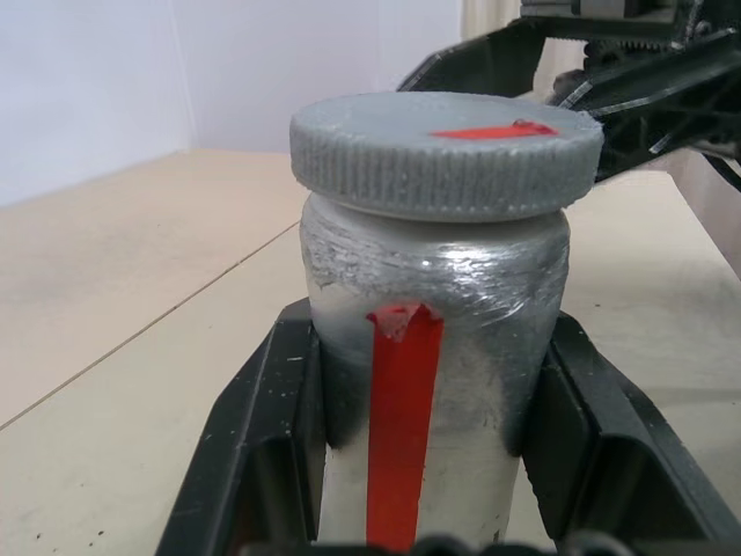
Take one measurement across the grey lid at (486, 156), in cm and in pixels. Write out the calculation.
Actual size ≈ 4.2 cm
Endpoints: (291, 156), (599, 156)
Apparent size = 599 - 291 = 308 px
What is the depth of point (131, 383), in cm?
24.5
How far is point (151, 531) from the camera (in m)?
0.17
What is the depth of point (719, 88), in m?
0.09
